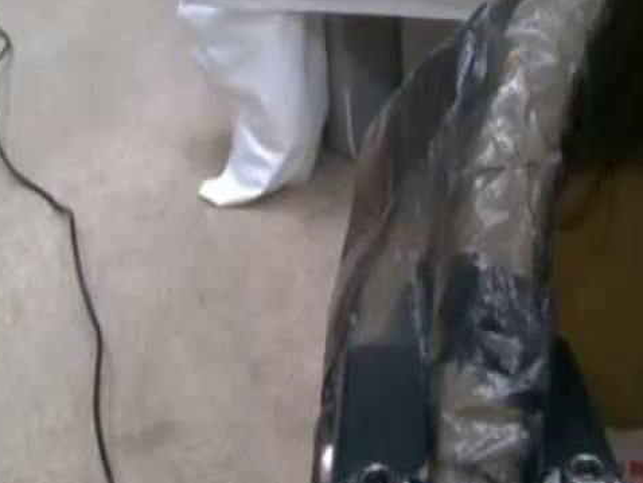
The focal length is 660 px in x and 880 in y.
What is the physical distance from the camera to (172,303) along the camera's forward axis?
0.805 meters

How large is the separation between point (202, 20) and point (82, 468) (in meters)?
0.422

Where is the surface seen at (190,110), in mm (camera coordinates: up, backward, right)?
(154, -1085, -205)

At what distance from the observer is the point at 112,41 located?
1.256 meters

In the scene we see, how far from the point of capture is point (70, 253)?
0.881 meters

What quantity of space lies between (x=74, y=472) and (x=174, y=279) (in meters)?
0.224

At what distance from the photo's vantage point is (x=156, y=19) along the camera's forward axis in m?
1.303

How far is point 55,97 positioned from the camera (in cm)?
114.0

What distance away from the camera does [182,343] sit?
761 millimetres

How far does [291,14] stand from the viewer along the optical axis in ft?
2.606

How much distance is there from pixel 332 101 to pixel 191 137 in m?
0.251

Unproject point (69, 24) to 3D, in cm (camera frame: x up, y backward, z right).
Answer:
(30.5, -131.6, -47.3)

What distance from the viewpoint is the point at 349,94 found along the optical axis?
88.4cm

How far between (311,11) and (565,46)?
0.675m

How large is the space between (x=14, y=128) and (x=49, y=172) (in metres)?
0.132

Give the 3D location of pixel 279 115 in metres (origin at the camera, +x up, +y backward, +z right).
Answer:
(0.119, -0.849, -0.051)

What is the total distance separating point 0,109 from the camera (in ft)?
3.694

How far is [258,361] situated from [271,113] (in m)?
0.250
